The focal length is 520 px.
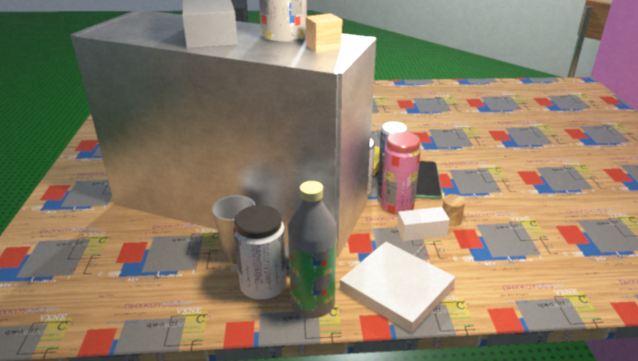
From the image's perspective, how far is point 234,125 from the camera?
0.825 meters

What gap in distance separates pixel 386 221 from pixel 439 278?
19.3cm

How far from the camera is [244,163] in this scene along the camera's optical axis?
859mm

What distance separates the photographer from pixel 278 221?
2.491 feet

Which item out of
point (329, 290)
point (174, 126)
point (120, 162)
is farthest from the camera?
point (120, 162)

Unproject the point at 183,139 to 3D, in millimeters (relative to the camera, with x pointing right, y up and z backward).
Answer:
(-225, 67, -880)

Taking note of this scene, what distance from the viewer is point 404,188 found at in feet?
3.149

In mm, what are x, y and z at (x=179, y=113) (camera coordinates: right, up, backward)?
(-224, 109, -854)

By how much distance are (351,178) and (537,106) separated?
2.621ft

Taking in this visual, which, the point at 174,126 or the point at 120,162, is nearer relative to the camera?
the point at 174,126

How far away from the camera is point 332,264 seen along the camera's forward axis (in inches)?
29.28

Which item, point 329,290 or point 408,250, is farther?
point 408,250

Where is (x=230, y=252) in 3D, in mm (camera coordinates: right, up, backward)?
(-145, -119, -867)

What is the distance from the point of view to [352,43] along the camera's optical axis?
0.827 meters

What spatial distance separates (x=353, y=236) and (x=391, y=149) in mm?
172

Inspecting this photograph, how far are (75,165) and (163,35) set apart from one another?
45.5cm

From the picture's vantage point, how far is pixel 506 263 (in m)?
0.877

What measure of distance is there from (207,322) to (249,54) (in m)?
0.399

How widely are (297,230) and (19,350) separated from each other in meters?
0.419

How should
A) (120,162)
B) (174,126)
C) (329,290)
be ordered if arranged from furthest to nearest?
(120,162) > (174,126) > (329,290)

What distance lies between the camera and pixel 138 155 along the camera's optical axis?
3.077 feet

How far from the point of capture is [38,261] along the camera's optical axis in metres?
0.892
